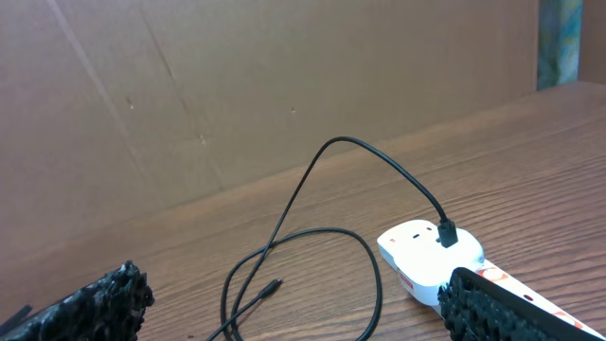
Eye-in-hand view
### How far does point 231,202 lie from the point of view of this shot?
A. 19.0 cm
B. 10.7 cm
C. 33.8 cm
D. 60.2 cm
D

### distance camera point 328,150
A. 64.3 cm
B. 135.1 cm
A

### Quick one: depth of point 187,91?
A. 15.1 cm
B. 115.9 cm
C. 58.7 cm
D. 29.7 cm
C

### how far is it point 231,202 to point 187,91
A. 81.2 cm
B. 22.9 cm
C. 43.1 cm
B

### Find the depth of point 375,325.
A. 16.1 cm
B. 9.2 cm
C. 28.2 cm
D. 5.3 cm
C

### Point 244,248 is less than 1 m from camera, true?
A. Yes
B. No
A

